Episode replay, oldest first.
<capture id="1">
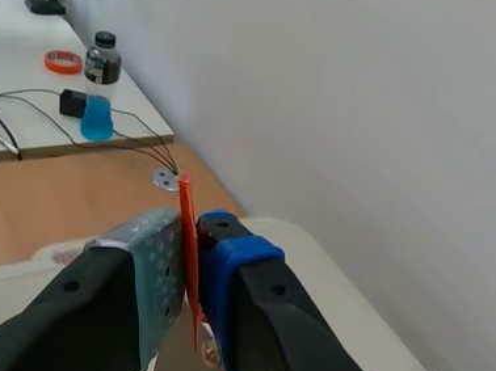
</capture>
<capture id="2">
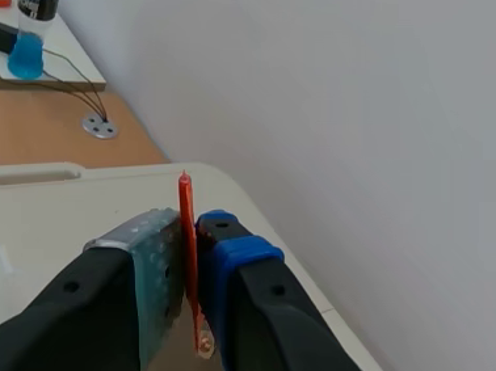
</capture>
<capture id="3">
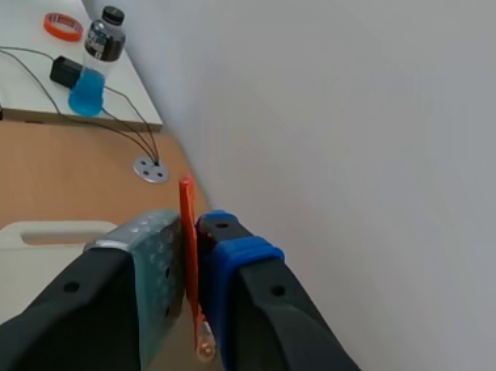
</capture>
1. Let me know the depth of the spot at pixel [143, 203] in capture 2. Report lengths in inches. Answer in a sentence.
The spot at pixel [143, 203] in capture 2 sits 24.4 inches from the camera.
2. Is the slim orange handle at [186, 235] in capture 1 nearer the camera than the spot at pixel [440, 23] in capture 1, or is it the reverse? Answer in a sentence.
Of the spot at pixel [440, 23] in capture 1 and the slim orange handle at [186, 235] in capture 1, the one nearer the lens is the slim orange handle at [186, 235] in capture 1.
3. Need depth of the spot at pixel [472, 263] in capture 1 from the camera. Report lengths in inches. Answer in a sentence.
The photo places the spot at pixel [472, 263] in capture 1 at a depth of 25.5 inches.
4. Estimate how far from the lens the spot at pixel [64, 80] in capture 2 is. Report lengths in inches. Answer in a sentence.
Along the camera's viewing axis, the spot at pixel [64, 80] in capture 2 is 43.3 inches out.
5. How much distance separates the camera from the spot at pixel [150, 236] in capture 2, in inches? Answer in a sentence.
Measured from the camera, the spot at pixel [150, 236] in capture 2 is 4.3 inches away.
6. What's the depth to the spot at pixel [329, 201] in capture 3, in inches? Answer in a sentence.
From the lens, the spot at pixel [329, 201] in capture 3 is about 31.3 inches away.
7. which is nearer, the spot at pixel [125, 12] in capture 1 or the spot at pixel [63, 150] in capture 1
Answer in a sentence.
Measured from the camera, the closer of the spot at pixel [125, 12] in capture 1 and the spot at pixel [63, 150] in capture 1 is the spot at pixel [63, 150] in capture 1.
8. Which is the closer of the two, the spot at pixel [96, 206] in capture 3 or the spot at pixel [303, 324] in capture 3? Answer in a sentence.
From the camera's viewpoint, the closer of the spot at pixel [96, 206] in capture 3 and the spot at pixel [303, 324] in capture 3 is the spot at pixel [303, 324] in capture 3.
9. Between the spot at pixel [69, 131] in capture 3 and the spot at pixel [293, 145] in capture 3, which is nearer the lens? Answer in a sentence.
Out of the spot at pixel [293, 145] in capture 3 and the spot at pixel [69, 131] in capture 3, closest to the camera is the spot at pixel [293, 145] in capture 3.
